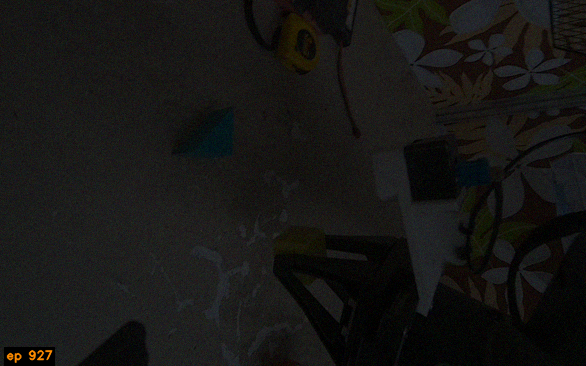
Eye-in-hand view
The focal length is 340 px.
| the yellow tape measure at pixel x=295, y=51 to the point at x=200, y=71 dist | 12.1 centimetres |
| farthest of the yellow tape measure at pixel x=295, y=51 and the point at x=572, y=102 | the point at x=572, y=102 |
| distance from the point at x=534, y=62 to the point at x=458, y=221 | 72.2 centimetres |
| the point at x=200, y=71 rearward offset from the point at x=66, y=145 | 8.0 centimetres |
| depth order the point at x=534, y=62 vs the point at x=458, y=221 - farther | the point at x=534, y=62 |
